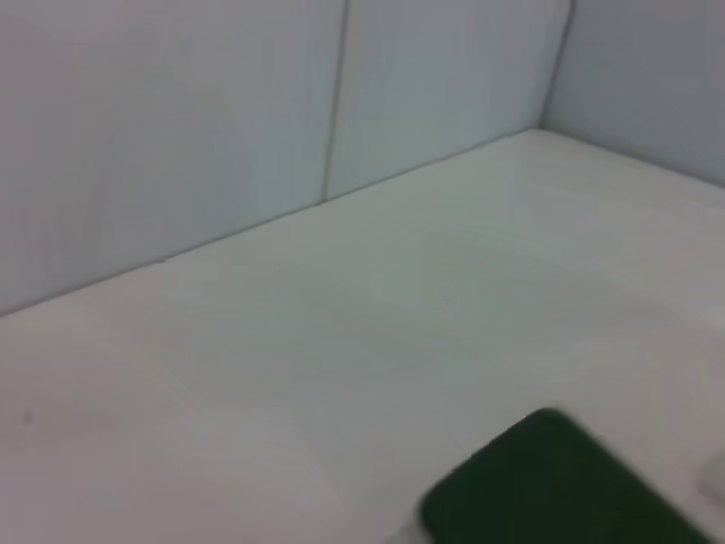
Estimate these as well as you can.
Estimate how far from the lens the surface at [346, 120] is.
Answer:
Its depth is about 49.0 cm.
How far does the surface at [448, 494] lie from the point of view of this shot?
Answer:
Close to 26.9 cm.
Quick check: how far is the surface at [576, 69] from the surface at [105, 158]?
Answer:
Just about 57.8 cm.
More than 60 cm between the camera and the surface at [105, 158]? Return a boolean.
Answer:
false
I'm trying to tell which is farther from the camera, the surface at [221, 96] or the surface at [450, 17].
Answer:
The surface at [450, 17] is the farther one.
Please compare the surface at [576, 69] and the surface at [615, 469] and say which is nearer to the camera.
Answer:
the surface at [615, 469]
